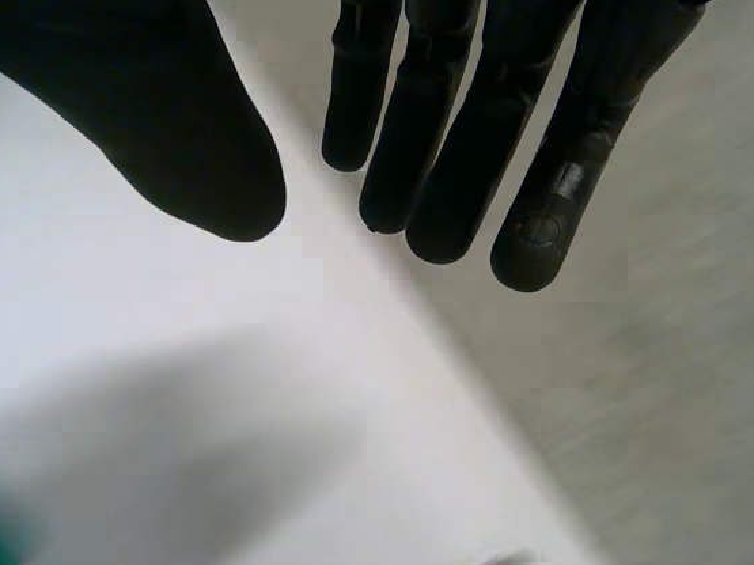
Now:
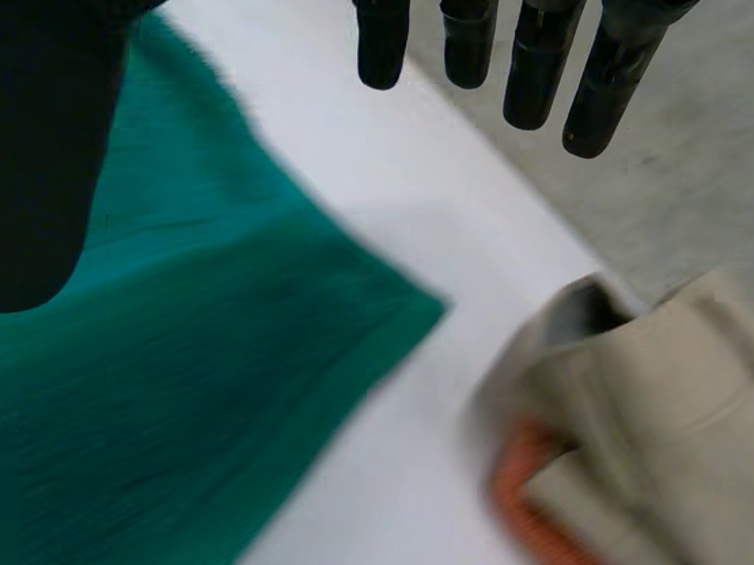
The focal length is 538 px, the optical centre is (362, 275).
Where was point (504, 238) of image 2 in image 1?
[426, 467]
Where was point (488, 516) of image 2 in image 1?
out of view
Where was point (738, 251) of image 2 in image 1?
[680, 502]
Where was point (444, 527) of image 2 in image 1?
out of view
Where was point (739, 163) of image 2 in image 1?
[681, 408]
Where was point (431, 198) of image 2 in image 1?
[344, 422]
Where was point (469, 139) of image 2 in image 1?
[409, 335]
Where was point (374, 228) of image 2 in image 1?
[255, 477]
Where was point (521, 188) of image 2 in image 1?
[458, 393]
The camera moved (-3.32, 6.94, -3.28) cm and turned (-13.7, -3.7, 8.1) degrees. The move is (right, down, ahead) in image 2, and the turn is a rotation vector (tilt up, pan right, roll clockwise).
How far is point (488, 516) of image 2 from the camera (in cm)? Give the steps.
Same point in image 1: out of view, so can't triangulate
Depth by eye ≈ 23.4 cm
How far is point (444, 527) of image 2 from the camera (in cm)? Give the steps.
Same point in image 1: out of view, so can't triangulate
Depth by eye ≈ 21.5 cm
